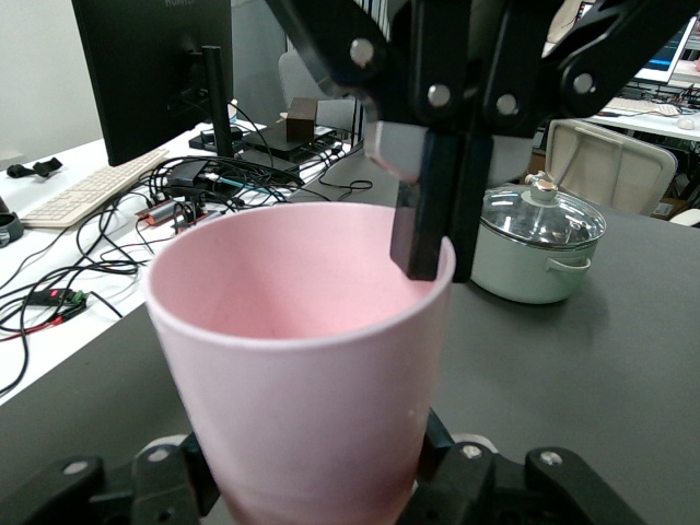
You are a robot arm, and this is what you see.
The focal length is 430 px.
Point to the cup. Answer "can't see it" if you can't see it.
[301, 373]
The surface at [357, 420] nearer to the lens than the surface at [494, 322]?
Yes
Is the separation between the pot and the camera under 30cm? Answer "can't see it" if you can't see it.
No
